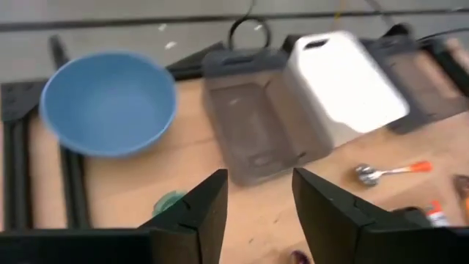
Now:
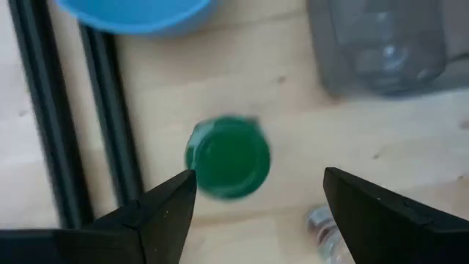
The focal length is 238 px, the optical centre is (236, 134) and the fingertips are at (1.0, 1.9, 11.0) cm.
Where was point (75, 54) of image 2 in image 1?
[47, 177]
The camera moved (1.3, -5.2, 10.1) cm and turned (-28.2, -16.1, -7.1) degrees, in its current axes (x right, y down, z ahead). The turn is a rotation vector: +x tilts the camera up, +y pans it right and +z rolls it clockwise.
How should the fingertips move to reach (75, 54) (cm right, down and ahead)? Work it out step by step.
Match in image 1: (47, 177)
Lens distortion: small
With the camera's turn undone = (47, 177) rotated by (28.2, 16.1, 7.1) degrees = (136, 41)
Shift in x = 136 - 75 = 61 px
Pixels from centre = 136 - 236 = -100 px
Depth = (focal length × move right - pixels from centre × move ahead) / shift = (238 × 1.3 - (-100) × 10.1) / 61 = (309.4 - (-1010)) / 61 = 1319.4 / 61 = 21.6 cm
Right of the camera ≈ -14.8 cm
Down from the camera ≈ -7.3 cm
Offset = (right, down, depth) - fingertips = (-14.8, -7.3, 21.6) - (1.0, 1.9, 11.0) = (-15.8, -9.2, 10.6) cm
Would the fingertips close on that exact spot? no
